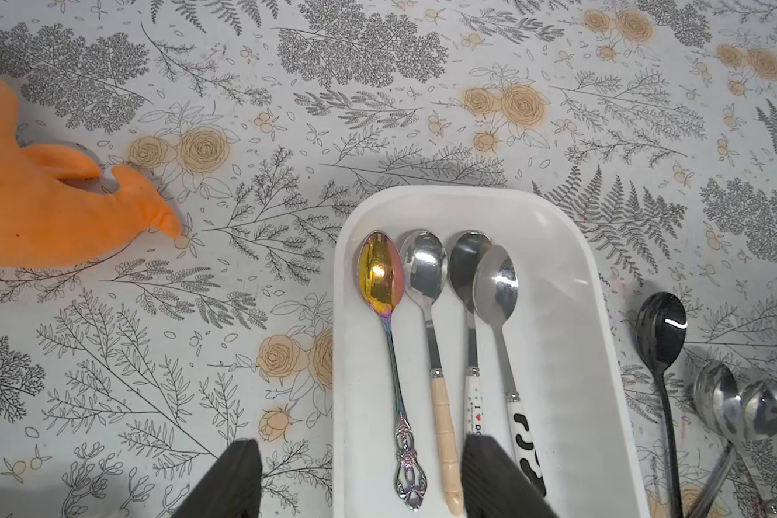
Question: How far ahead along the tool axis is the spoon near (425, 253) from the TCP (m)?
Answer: 0.180

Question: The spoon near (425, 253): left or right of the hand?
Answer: right

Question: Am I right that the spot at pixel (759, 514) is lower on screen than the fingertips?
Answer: yes

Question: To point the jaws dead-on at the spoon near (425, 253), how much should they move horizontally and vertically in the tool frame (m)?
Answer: right 0.049, down 0.052

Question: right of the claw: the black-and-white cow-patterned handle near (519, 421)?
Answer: yes

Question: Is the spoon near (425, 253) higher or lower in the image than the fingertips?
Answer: higher

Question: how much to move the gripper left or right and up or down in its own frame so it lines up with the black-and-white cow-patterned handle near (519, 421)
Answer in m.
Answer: right 0.111, down 0.143

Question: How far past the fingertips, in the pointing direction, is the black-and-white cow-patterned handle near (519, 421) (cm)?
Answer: 12.3

